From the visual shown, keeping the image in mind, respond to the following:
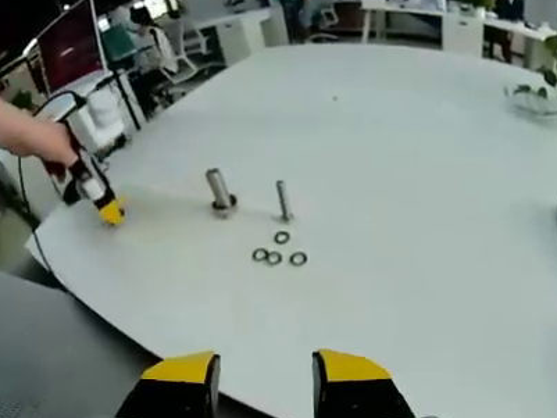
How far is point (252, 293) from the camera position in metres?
0.298

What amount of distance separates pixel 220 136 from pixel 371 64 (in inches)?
20.88

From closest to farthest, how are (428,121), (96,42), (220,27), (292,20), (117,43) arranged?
(428,121) → (96,42) → (117,43) → (220,27) → (292,20)

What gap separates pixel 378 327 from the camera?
245mm

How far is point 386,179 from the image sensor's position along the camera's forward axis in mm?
391

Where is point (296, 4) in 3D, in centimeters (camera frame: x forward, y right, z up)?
(361.1, 33.7, 304.4)

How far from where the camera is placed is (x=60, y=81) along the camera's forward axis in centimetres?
67.6

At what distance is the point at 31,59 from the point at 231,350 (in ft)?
15.799

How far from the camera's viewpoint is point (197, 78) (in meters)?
3.519

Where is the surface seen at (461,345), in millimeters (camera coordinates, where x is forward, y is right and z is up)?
(211, 172, -121)

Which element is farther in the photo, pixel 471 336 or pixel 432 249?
pixel 432 249

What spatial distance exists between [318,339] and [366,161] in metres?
0.279

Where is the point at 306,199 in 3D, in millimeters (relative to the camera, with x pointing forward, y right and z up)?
(390, 37, 13)

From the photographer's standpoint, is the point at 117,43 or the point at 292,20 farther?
the point at 292,20

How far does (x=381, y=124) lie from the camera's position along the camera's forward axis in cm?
50.4

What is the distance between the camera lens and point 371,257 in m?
0.304

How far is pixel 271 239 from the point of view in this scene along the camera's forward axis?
348 mm

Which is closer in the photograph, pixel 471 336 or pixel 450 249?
pixel 471 336

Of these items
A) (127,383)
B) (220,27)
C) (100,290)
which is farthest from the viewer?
(220,27)

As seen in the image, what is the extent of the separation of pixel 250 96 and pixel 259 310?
0.587 meters

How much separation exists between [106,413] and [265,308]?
0.688 ft

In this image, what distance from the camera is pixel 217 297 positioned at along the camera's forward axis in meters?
0.300

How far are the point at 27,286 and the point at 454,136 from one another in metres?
0.703
